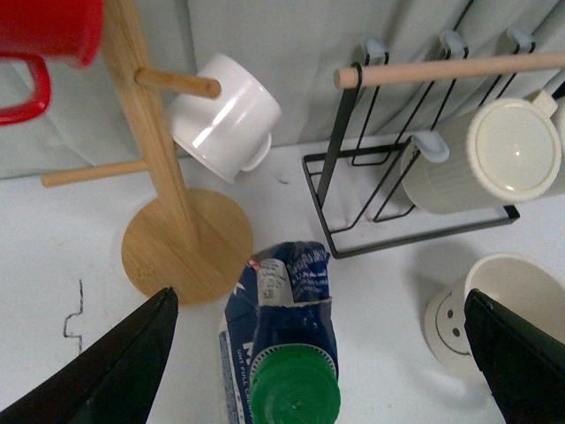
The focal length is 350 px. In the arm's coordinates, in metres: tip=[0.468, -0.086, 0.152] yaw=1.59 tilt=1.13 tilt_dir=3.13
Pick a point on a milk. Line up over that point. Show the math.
Milk: at (283, 340)
Spot straight below the gripper: (301, 318)
Error right in the image ≈ -0.006 m
Error up in the image ≈ -0.007 m
Image right, in the arm's axes = (cos(yaw), sin(yaw)) = (cos(1.59), sin(1.59)) = (-0.019, 1.000)
Image up, in the arm's axes = (-sin(yaw), cos(yaw)) = (-1.000, -0.019)
Move = error right × image right + error up × image up = -0.006 × (-0.019, 1.000) + (-0.007) × (-1.000, -0.019) = (0.007, -0.006) m
Target = tip + move = (0.468, -0.086) + (0.007, -0.006) = (0.475, -0.092) m
Length of the move = √(0.007² + (-0.006)²) = 0.009 m
Lined up before the move (within 0.02 m)? 0.009 < 0.02, so yes
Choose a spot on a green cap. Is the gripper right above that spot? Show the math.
Green cap: at (297, 393)
Spot straight below the gripper: (301, 318)
Error right in the image ≈ -0.001 m
Error up in the image ≈ -0.022 m
Image right, in the arm's axes = (cos(yaw), sin(yaw)) = (cos(1.59), sin(1.59)) = (-0.019, 1.000)
Image up, in the arm's axes = (-sin(yaw), cos(yaw)) = (-1.000, -0.019)
Move = error right × image right + error up × image up = -0.001 × (-0.019, 1.000) + (-0.022) × (-1.000, -0.019) = (0.022, -0.001) m
Target = tip + move = (0.468, -0.086) + (0.022, -0.001) = (0.490, -0.087) m
Length of the move = √(0.022² + (-0.001)²) = 0.022 m
Lined up (within 0.02 m)? 0.022 ≥ 0.02, so no
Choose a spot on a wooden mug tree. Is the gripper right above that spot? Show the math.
Wooden mug tree: at (180, 238)
Spot straight below the gripper: (301, 318)
Error right in the image ≈ -0.086 m
Error up in the image ≈ 0.125 m
Image right, in the arm's axes = (cos(yaw), sin(yaw)) = (cos(1.59), sin(1.59)) = (-0.019, 1.000)
Image up, in the arm's axes = (-sin(yaw), cos(yaw)) = (-1.000, -0.019)
Move = error right × image right + error up × image up = -0.086 × (-0.019, 1.000) + 0.125 × (-1.000, -0.019) = (-0.123, -0.088) m
Target = tip + move = (0.468, -0.086) + (-0.123, -0.088) = (0.345, -0.174) m
Length of the move = √((-0.123)² + (-0.088)²) = 0.151 m
Lined up (within 0.02 m)? 0.151 ≥ 0.02, so no
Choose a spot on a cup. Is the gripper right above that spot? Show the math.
Cup: at (521, 287)
Spot straight below the gripper: (301, 318)
Error right in the image ≈ 0.211 m
Error up in the image ≈ 0.083 m
Image right, in the arm's axes = (cos(yaw), sin(yaw)) = (cos(1.59), sin(1.59)) = (-0.019, 1.000)
Image up, in the arm's axes = (-sin(yaw), cos(yaw)) = (-1.000, -0.019)
Move = error right × image right + error up × image up = 0.211 × (-0.019, 1.000) + 0.083 × (-1.000, -0.019) = (-0.087, 0.209) m
Target = tip + move = (0.468, -0.086) + (-0.087, 0.209) = (0.381, 0.123) m
Length of the move = √((-0.087)² + 0.209²) = 0.226 m
Lined up (within 0.02 m)? 0.226 ≥ 0.02, so no
